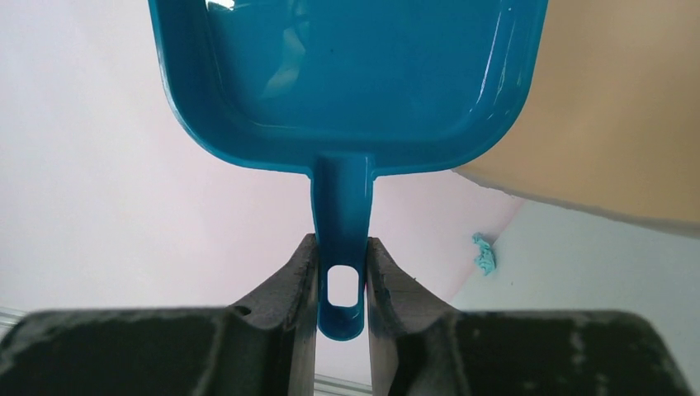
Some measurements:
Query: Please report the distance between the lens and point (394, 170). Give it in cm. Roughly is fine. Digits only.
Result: 13
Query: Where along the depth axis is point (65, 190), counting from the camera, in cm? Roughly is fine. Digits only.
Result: 56
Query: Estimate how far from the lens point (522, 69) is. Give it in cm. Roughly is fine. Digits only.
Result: 12
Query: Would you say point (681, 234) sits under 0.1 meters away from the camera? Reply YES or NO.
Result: NO.
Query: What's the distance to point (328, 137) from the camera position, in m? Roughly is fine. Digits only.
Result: 0.14
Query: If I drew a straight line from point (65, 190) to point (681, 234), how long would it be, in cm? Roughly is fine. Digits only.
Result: 78
